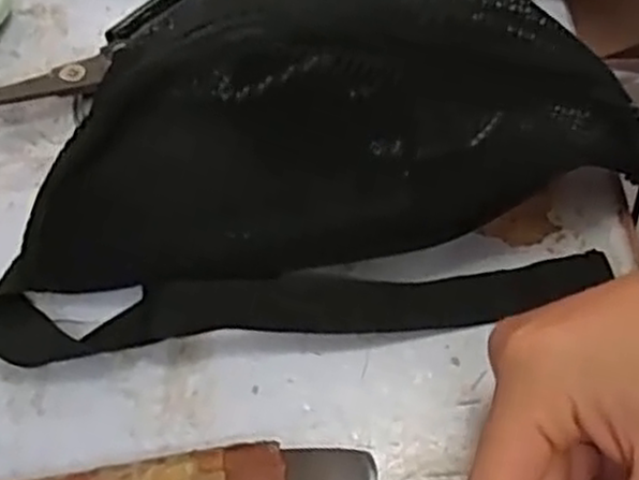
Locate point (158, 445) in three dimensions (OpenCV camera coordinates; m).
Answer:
(-0.061, 0.078, 0.318)

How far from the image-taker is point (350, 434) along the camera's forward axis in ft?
1.04

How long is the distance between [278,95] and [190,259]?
0.08 m

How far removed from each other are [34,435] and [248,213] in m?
0.12

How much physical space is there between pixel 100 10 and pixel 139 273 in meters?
0.19

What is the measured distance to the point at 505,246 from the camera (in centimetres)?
36.7

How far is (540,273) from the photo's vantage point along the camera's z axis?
352 millimetres

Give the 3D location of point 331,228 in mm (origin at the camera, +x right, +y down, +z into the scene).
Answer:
(6, -6, 356)

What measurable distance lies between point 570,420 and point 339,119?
0.527ft

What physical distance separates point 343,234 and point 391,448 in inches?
3.72

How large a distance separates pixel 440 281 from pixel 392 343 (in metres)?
0.04

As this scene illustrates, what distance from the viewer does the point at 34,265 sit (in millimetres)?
342

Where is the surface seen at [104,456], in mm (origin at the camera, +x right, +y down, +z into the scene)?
(-81, 82, 317)

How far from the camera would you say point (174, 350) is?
0.34 metres

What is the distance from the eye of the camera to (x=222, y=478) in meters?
0.29

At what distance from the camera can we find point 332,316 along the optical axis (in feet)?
1.09

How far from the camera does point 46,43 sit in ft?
1.47

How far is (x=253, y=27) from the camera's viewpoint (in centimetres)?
30.2
